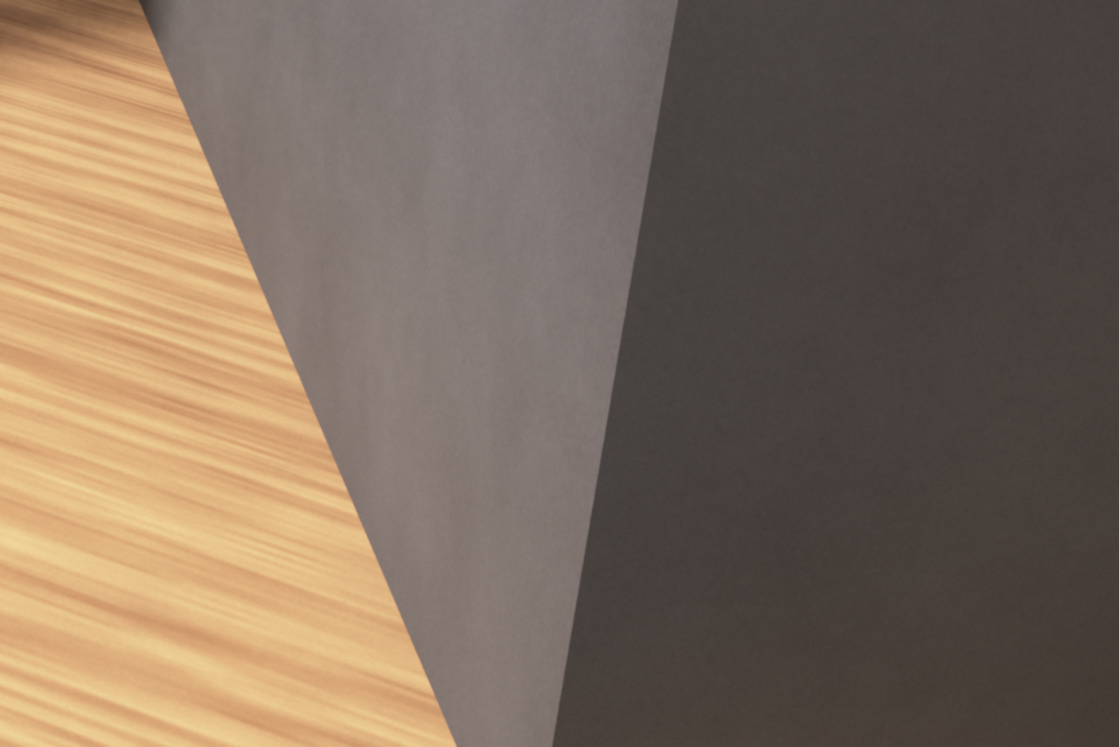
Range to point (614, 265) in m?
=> 0.289
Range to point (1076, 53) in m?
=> 0.287
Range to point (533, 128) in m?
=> 0.317
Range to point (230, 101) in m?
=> 0.519
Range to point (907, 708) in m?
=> 0.336
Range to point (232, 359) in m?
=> 0.464
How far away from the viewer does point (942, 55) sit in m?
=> 0.281
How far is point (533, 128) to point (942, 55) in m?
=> 0.063
